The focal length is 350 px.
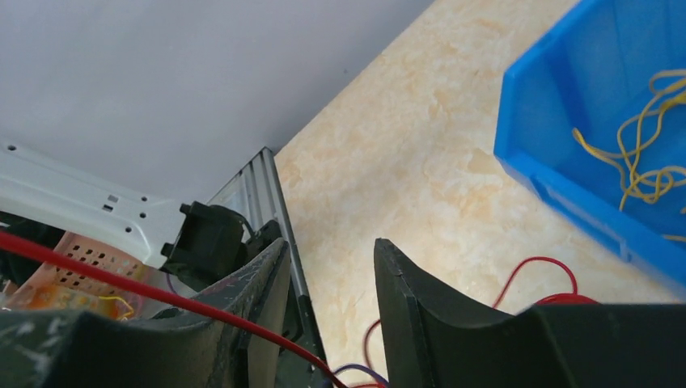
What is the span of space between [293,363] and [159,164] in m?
0.47

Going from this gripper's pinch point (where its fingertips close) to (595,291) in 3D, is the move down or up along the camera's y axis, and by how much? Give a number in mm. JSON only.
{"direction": "down", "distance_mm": 45}

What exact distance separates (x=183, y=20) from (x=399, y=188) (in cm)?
42.0

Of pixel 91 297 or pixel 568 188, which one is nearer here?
pixel 568 188

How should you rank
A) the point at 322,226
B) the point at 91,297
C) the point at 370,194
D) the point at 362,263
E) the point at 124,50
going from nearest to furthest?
the point at 362,263 → the point at 370,194 → the point at 322,226 → the point at 124,50 → the point at 91,297

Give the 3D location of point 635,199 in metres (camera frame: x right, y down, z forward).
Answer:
(0.207, 0.002, 0.245)

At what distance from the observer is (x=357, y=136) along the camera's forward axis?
20.26 inches

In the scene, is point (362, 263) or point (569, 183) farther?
point (362, 263)

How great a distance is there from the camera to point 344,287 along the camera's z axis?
0.39 metres

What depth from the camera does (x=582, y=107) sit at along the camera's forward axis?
0.869ft

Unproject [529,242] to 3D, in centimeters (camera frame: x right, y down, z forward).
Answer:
(15.2, 3.7, 28.4)

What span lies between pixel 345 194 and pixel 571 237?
0.27 metres

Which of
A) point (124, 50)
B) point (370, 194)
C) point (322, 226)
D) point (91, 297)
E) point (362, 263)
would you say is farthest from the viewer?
point (91, 297)

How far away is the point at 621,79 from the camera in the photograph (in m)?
0.26

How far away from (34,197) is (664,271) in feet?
1.52

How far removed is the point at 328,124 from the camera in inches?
23.07

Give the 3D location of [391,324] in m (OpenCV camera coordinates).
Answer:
(0.014, 0.038, 0.104)

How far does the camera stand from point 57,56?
51.0cm

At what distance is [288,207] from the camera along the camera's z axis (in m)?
0.54

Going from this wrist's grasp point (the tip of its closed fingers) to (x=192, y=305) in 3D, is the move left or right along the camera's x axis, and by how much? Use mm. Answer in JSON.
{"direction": "left", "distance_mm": 29}

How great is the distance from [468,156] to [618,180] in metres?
0.13

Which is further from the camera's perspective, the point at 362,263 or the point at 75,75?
the point at 75,75

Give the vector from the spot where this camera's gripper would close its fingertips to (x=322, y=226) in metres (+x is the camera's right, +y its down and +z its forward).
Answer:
(-0.024, 0.020, 0.314)

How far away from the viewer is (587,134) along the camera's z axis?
0.28 meters

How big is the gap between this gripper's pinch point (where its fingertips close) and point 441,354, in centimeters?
9.4

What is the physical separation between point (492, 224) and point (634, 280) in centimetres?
10.7

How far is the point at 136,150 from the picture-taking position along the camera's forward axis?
2.059ft
